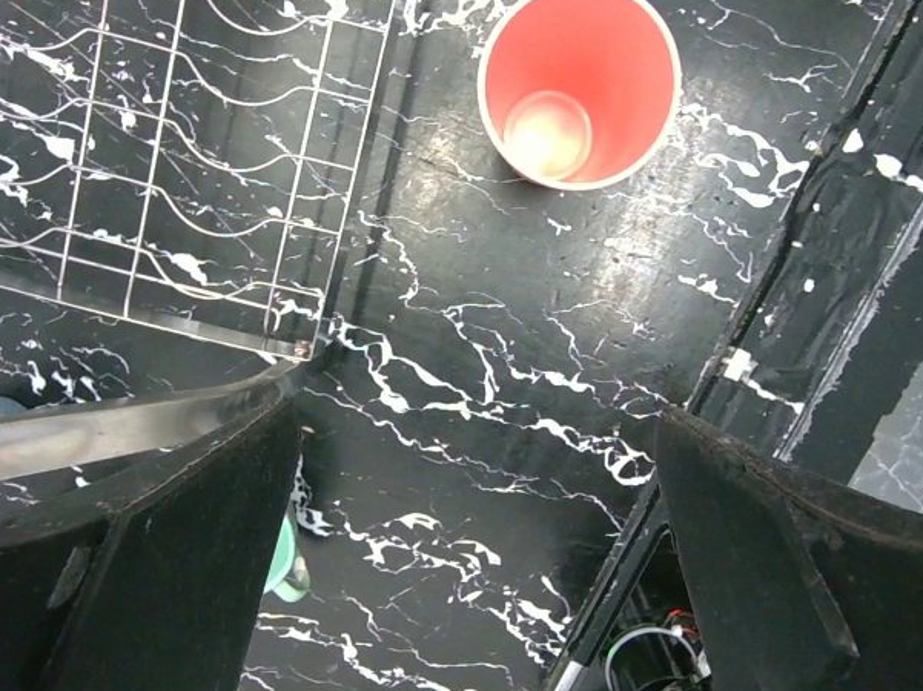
> Forward distance along the approach axis, fingertips to the salmon-red cup?
a: 9.9 centimeters b: 6.2 centimeters c: 15.7 centimeters d: 24.8 centimeters
d
> How far left/right must the TCP travel to sit in line with the salmon-red cup?
a: right by 5.4 centimeters b: left by 5.4 centimeters
a
